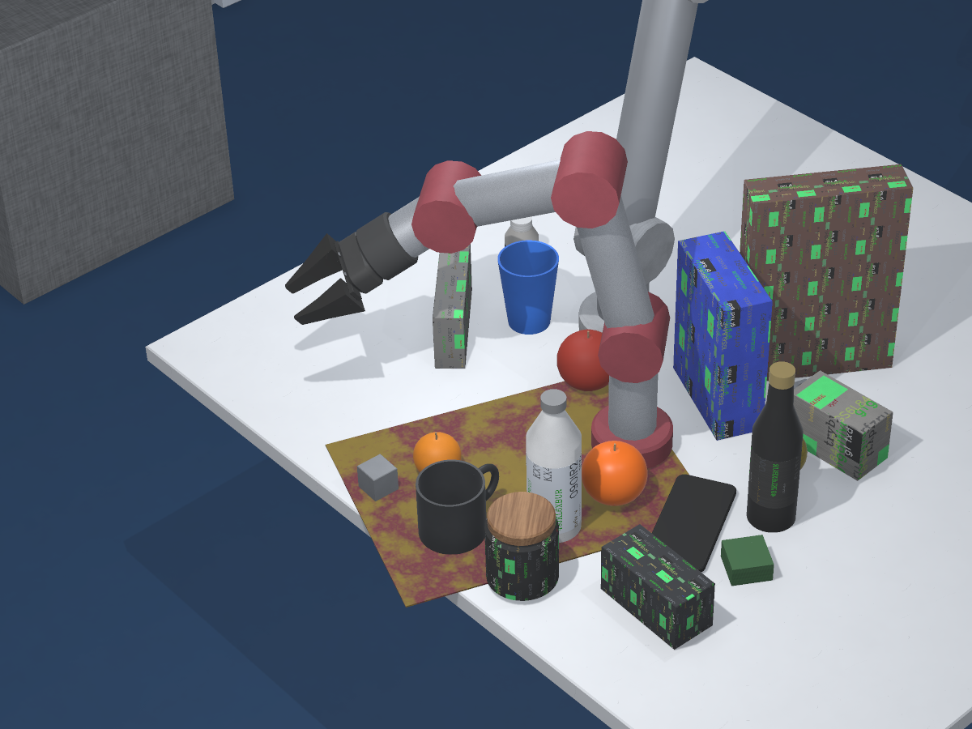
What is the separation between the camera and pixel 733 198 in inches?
127.97

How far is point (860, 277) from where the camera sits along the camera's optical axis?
2839 mm

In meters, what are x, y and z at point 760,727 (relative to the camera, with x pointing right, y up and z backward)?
(0.303, -0.401, -2.470)

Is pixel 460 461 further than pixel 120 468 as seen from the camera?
No

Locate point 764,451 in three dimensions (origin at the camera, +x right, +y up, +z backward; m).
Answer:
(0.327, -0.102, -2.633)

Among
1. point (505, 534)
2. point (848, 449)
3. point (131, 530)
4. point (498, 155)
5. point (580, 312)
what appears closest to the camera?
point (505, 534)

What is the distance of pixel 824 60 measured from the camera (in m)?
5.236

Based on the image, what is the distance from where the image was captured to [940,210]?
10.548 feet

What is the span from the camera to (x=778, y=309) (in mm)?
2854

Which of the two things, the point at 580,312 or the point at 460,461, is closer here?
the point at 460,461

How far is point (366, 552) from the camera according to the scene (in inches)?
157.47

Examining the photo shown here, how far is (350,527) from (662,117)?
4.797 feet

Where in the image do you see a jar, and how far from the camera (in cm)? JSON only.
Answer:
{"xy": [522, 546], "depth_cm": 256.9}

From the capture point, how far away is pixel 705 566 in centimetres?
266.0

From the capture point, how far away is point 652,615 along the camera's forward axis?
256.9 cm

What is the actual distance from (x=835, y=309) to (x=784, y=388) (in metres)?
0.317

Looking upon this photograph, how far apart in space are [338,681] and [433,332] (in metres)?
1.029

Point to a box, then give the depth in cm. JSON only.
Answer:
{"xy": [842, 425], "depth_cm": 274.6}

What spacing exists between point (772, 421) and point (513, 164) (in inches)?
33.67
